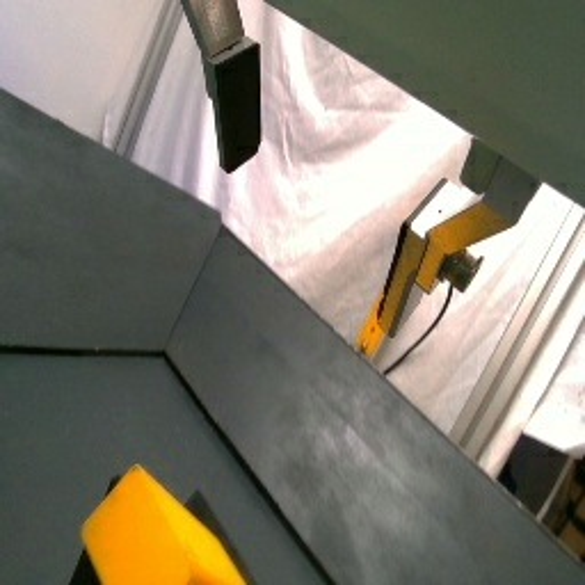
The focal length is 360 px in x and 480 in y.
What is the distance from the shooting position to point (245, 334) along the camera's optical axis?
21.18 inches

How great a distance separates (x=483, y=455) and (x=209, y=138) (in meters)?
0.73

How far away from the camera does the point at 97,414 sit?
366mm

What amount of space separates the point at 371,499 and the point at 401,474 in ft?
0.15

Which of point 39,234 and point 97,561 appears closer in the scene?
point 97,561

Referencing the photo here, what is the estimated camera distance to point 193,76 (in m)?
0.90

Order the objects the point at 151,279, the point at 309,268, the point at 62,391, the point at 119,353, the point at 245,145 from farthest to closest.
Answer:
the point at 309,268
the point at 151,279
the point at 119,353
the point at 62,391
the point at 245,145

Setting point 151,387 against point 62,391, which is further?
point 151,387

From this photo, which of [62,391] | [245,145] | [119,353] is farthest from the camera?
[119,353]

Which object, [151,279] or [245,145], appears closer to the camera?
[245,145]

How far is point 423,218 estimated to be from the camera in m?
0.14

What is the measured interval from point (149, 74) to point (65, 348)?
2.441 ft

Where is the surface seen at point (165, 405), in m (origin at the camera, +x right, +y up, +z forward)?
(-0.150, -0.104, 0.446)

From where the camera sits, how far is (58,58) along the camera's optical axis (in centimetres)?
84.8

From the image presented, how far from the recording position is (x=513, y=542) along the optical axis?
395 mm

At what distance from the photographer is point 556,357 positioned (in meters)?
0.47

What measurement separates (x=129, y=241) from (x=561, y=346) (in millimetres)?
586

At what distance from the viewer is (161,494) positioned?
6.81 inches

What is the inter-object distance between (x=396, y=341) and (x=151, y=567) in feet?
1.69

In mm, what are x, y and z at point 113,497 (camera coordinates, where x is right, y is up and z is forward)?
(-81, -71, 166)

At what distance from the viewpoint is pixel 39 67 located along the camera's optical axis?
82.6cm

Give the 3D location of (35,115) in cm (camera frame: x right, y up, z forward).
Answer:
(-28.3, 15.3, 40.1)

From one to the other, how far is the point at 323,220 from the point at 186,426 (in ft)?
1.27
